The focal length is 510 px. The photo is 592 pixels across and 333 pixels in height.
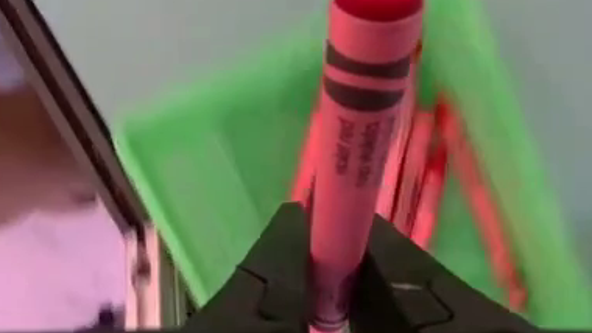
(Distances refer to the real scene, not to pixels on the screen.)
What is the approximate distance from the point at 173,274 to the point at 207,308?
0.176 metres

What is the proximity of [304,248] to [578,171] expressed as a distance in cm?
14.8

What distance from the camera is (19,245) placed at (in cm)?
91.4

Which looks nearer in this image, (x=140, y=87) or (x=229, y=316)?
(x=229, y=316)

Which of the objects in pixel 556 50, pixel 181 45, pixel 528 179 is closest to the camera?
pixel 528 179

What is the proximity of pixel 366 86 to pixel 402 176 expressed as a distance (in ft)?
0.442

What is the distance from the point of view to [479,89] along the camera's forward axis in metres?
0.160

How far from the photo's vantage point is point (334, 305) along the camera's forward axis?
86 millimetres

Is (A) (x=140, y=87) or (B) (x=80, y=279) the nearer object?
(A) (x=140, y=87)

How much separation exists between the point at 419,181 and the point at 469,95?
0.118 feet

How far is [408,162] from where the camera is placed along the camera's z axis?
184 millimetres

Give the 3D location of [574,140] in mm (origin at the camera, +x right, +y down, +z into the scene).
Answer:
(100, -9, 184)

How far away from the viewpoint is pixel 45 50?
0.222 m

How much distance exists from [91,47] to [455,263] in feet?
0.580

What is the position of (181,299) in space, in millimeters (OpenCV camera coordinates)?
(-51, 59, 224)

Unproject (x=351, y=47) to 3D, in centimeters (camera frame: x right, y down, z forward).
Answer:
(0.6, -1.2, 5.3)

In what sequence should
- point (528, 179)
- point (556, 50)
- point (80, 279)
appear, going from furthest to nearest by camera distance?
point (80, 279)
point (556, 50)
point (528, 179)

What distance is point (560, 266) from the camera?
0.518 feet

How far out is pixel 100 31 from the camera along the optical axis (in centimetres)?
21.4

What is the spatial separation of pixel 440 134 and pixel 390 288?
125mm

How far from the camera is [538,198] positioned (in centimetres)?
15.6

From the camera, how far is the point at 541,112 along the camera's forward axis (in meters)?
0.184

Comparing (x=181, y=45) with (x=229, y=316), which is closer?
(x=229, y=316)
